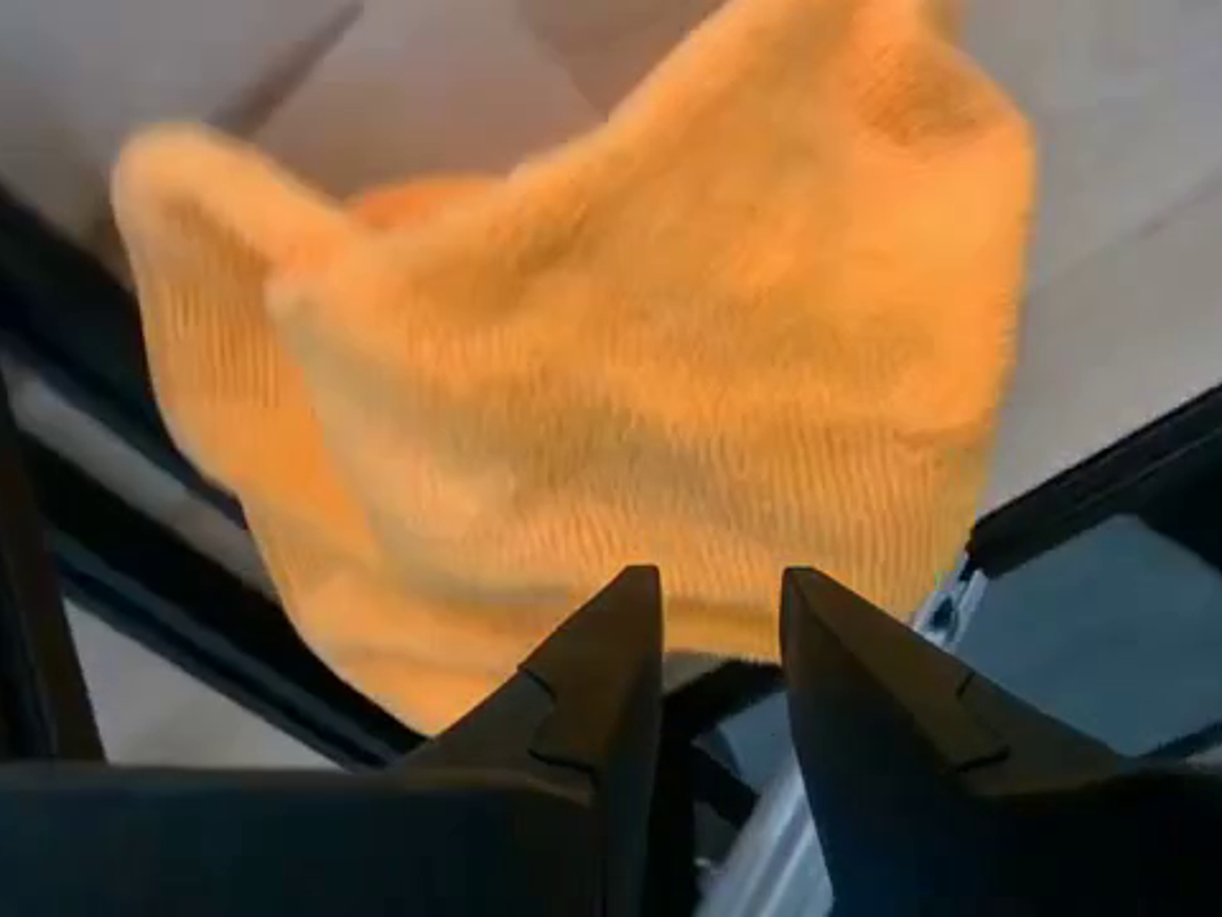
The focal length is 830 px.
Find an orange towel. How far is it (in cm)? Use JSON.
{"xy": [640, 352], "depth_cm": 12.3}
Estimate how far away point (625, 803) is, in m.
0.061
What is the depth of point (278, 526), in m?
0.168
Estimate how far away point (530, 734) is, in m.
0.062
